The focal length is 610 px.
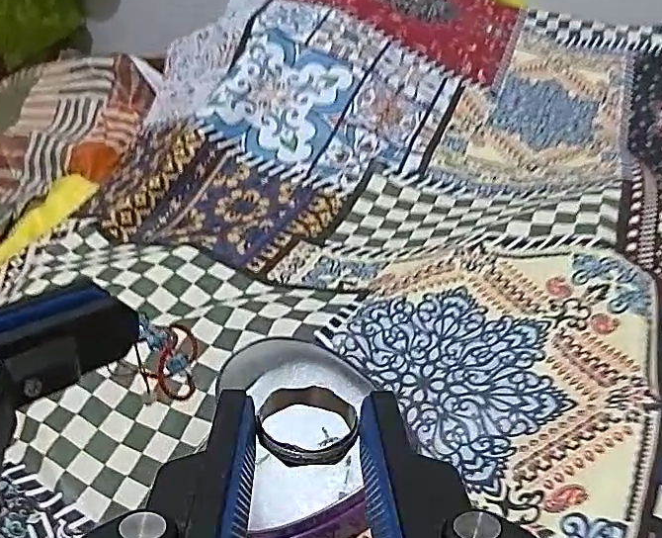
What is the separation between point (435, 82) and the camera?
0.571m

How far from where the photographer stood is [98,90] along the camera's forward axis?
0.947 m

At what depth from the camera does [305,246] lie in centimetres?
43.1

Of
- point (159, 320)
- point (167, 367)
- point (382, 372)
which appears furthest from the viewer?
point (159, 320)

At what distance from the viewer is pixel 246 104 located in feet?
1.686

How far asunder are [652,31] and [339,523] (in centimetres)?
65.2

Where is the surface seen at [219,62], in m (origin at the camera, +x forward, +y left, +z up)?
(0.563, 0.106, 0.200)

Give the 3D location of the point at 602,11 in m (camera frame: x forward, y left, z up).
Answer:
(1.175, -0.609, 0.565)

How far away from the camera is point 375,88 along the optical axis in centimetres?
53.7

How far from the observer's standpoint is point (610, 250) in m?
0.336

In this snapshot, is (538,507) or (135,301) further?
(135,301)

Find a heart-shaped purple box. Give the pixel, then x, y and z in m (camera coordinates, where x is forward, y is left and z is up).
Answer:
(318, 523), at (0.228, 0.004, -0.101)

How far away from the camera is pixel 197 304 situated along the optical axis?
371mm

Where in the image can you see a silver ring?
(318,451)

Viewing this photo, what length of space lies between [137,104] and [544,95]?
643mm

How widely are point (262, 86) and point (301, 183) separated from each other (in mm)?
107

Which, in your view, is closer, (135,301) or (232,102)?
(135,301)

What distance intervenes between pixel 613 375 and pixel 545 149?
31.4 cm

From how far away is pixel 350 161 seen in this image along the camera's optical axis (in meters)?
0.501
